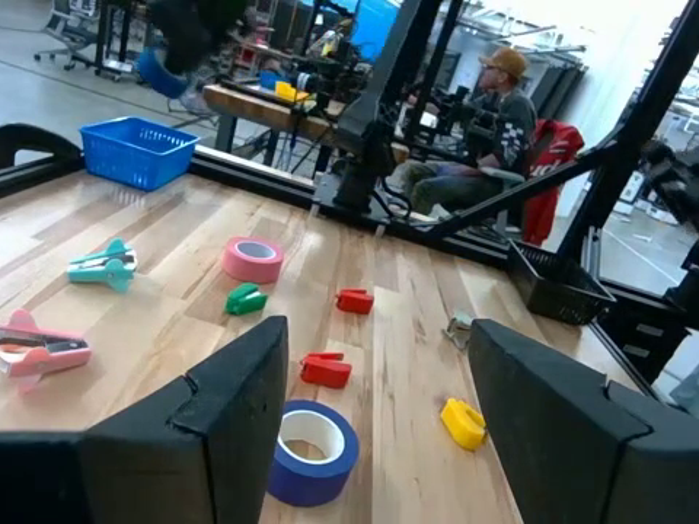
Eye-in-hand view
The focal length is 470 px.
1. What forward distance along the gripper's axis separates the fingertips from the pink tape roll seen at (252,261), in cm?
37.2 cm
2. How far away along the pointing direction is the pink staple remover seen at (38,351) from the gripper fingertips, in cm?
16.9 cm
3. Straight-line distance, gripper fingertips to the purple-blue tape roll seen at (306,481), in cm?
19.7 cm
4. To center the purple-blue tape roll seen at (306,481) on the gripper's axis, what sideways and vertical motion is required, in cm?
Left by 3.1 cm, then down by 15.5 cm
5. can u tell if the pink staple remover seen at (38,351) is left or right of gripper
Left
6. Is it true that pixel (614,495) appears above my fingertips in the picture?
No
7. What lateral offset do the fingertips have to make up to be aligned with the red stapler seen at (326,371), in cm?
Left by 2.3 cm
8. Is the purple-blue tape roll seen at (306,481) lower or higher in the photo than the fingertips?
Lower
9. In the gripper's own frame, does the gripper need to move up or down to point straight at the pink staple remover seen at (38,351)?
Down
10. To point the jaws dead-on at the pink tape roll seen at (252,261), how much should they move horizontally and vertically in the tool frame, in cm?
Left by 10.5 cm, then down by 10.9 cm
